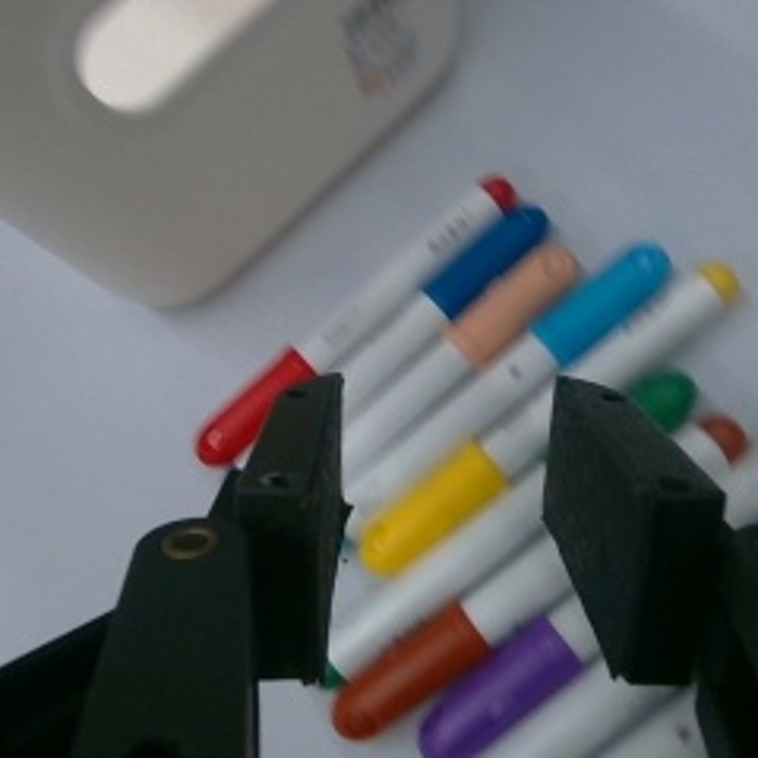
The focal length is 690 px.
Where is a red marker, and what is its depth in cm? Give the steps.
Location: (348, 323)
Opposite edges: (200, 459), (506, 180)
Size in the image = √((506 − 200)² + (459 − 180)²) = 414 px
Physical size ≈ 13.4 cm
Distance from the camera = focal length × physical size / size in the image = 690 × 13.4 / 414 = 22.3 cm
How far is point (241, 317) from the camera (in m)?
0.247
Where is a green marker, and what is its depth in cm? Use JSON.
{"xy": [658, 393], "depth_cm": 18.8}
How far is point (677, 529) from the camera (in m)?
0.069
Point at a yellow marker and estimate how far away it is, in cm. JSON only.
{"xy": [532, 415], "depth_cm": 19.6}
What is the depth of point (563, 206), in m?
0.228
